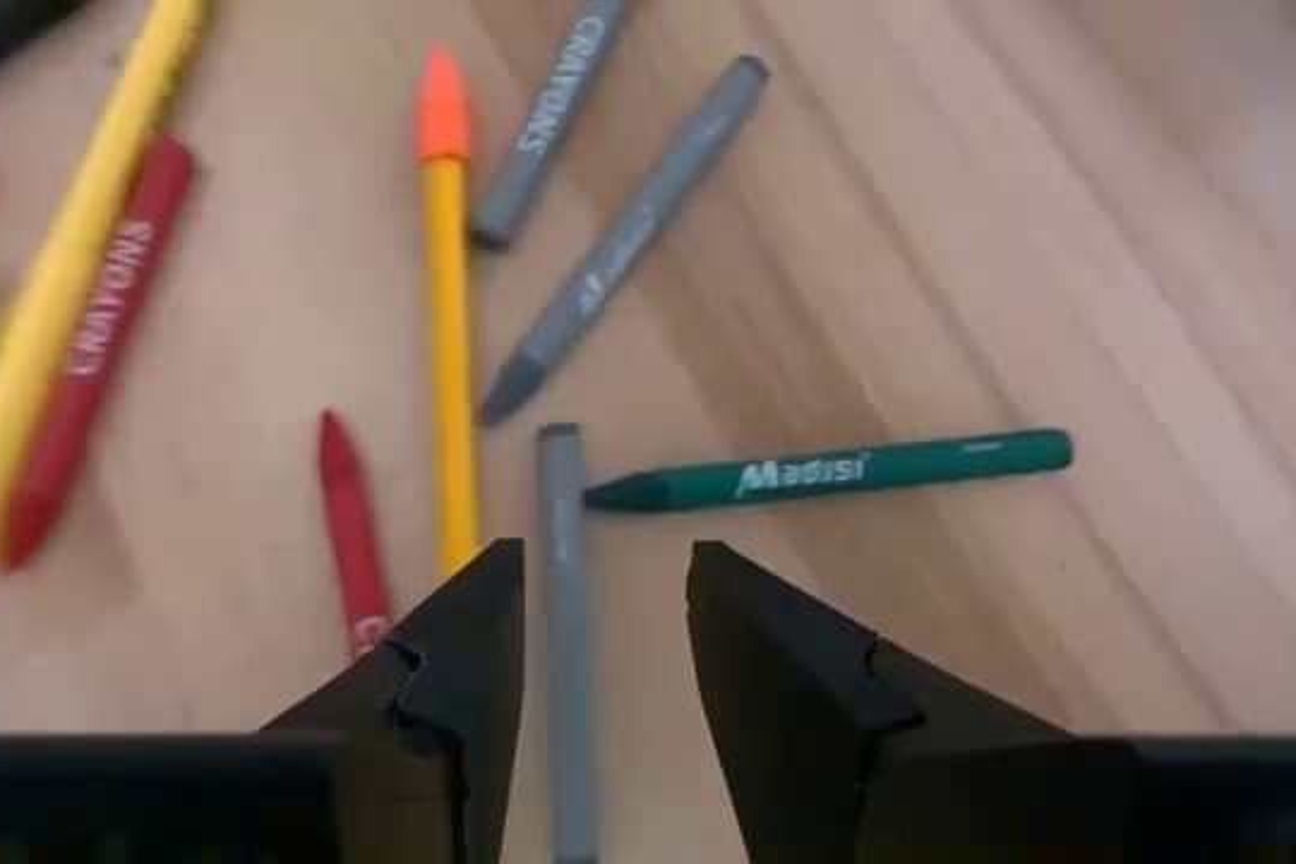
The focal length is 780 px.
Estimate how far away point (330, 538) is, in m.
0.15
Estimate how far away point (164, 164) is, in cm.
15.2
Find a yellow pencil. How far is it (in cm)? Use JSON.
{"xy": [442, 99], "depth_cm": 15.0}
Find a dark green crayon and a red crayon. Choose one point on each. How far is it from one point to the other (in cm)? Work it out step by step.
Dark green crayon: at (726, 483), depth ≈ 14.0 cm
Red crayon: at (140, 238), depth ≈ 15.0 cm
Offset across the image ≈ 12.0 cm
Depth offset = 15.0 - 14.0 = 1.0 cm
Distance = √(offset across the image² + depth offset²) = √(12.0² + 1.0²) = 12.0 cm
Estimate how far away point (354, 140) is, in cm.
15.8
